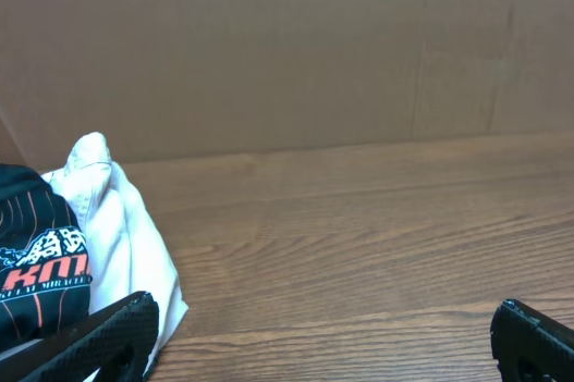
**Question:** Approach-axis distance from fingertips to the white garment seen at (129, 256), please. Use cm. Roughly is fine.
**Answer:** 18 cm

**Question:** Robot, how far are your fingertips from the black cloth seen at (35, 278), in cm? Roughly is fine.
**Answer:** 22 cm

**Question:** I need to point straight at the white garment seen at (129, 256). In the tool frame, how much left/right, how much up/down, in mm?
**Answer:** left 173 mm; down 117 mm

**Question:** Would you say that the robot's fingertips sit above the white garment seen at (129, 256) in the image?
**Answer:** no

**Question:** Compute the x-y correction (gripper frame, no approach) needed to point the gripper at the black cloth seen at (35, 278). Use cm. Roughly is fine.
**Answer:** left 18 cm; down 8 cm

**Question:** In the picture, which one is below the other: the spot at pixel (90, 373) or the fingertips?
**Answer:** the spot at pixel (90, 373)

